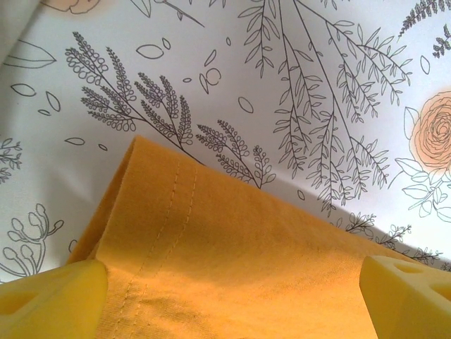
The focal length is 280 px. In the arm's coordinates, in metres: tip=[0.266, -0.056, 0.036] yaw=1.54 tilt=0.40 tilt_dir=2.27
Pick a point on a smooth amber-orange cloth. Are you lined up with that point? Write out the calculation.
Smooth amber-orange cloth: pixel (208, 258)
Where the gripper would land: (232, 268)
Gap right in the picture ≈ -0.008 m
Gap up in the picture ≈ 0.005 m
Picture right, in the arm's axes = (cos(yaw), sin(yaw)) = (cos(1.54), sin(1.54)) = (0.031, 1.000)
Picture up, in the arm's axes = (-sin(yaw), cos(yaw)) = (-1.000, 0.031)
Move = gap right × picture right + gap up × picture up = -0.008 × (0.031, 1.000) + 0.005 × (-1.000, 0.031) = (-0.005, -0.008) m
Target = tip + move = (0.266, -0.056) + (-0.005, -0.008) = (0.261, -0.064) m
Length of the move = √((-0.005)² + (-0.008)²) = 0.009 m
Lined up (within 0.02 m)? 0.009 < 0.02, so yes
